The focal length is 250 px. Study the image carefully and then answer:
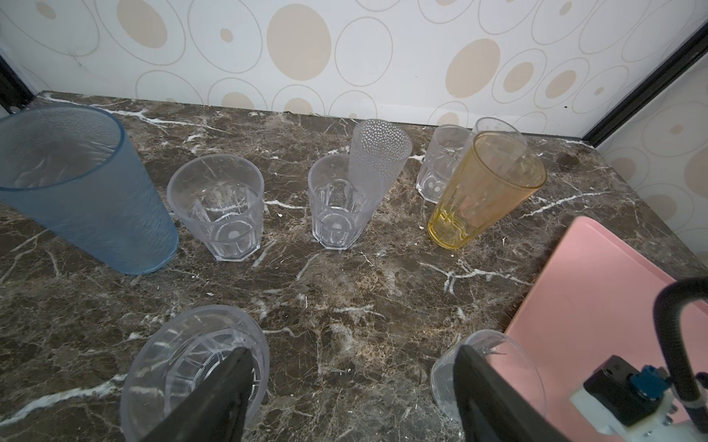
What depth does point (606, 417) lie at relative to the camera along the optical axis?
7.36 inches

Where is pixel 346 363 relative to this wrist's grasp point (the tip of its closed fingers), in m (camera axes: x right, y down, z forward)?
(-0.004, 0.087, 0.164)

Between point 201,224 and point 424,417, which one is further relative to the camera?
point 424,417

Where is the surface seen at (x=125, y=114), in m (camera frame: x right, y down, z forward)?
(-0.352, -0.156, 0.386)

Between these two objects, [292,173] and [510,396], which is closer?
[510,396]

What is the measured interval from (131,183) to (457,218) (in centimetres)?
32.7

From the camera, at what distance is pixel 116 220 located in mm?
199

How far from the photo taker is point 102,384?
21.5cm

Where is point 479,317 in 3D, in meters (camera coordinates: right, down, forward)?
(0.161, 0.113, 0.312)

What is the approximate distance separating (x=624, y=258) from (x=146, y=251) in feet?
2.234

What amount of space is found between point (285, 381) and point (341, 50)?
465 mm

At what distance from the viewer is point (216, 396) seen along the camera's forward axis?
0.233 feet

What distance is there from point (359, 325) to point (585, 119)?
76.1cm

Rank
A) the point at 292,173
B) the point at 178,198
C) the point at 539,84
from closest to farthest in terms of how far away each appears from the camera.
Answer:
the point at 178,198 → the point at 292,173 → the point at 539,84

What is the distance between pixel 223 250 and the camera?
26.5 cm

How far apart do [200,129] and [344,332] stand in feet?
1.204

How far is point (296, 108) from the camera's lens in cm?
49.2

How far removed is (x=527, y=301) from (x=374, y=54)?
17.37 inches

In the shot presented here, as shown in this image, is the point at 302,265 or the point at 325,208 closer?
the point at 325,208

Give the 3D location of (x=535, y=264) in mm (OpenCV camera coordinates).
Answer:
(280, 61, 376)

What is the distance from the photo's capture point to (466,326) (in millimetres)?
304

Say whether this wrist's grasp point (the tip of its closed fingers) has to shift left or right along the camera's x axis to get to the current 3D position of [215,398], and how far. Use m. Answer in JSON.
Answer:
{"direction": "left", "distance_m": 0.038}

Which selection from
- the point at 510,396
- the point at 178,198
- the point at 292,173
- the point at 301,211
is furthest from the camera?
the point at 292,173

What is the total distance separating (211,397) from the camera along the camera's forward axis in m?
0.069

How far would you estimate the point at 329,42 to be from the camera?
1.371ft

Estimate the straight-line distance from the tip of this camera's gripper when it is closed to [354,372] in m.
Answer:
0.186

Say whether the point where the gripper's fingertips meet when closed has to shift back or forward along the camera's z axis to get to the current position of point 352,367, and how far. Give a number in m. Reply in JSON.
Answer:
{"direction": "forward", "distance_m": 0.162}
